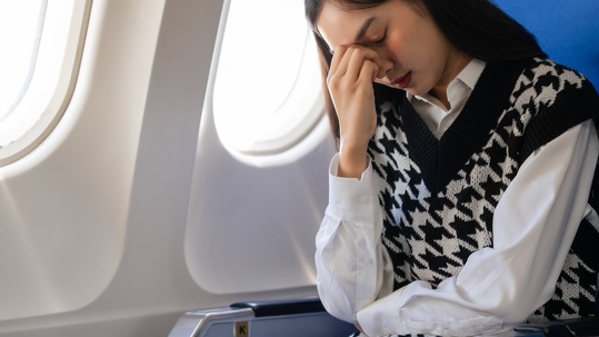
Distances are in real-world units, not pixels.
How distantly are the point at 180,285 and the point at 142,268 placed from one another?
16cm

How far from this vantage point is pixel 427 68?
2335 millimetres

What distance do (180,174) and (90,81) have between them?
38cm

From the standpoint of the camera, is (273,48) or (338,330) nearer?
(338,330)

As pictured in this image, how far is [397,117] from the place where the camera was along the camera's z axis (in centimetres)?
261

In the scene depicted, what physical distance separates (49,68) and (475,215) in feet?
4.65

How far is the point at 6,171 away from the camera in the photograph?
2953mm

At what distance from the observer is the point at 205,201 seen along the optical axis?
3344mm

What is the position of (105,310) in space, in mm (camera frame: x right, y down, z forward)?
(-570, 417, 3098)

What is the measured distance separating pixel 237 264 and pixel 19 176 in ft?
2.67

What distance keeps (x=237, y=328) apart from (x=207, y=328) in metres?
0.10

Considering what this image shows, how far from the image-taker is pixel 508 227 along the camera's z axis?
2222 mm

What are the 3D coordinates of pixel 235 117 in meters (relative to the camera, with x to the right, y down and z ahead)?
(-0.23, -0.18, 3.74)

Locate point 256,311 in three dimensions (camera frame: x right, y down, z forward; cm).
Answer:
(-11, 37, 269)

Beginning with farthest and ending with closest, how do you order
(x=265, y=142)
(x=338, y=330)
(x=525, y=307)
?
(x=265, y=142) → (x=338, y=330) → (x=525, y=307)

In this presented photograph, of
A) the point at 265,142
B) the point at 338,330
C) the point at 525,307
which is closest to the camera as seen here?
the point at 525,307

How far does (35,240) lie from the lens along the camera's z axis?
302 centimetres

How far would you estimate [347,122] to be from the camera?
2459 millimetres

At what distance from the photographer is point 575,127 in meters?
2.21

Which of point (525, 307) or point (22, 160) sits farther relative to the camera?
point (22, 160)

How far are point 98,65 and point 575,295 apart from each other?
4.96 ft

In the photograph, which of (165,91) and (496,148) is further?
(165,91)

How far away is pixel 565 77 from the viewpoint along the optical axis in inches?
89.3
